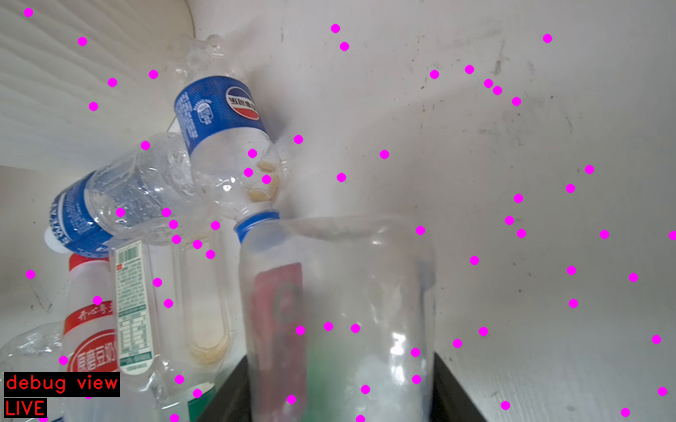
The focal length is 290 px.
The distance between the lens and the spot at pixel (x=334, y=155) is 0.212 m.
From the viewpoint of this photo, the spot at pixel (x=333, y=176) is 0.211 m away.
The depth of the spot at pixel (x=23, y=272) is 0.334 m.
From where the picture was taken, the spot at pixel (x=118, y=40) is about 0.218 m away.
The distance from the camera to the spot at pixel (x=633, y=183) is 0.153 m.
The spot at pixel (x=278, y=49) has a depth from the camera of 0.244 m.
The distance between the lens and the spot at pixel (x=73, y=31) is 0.193 m.
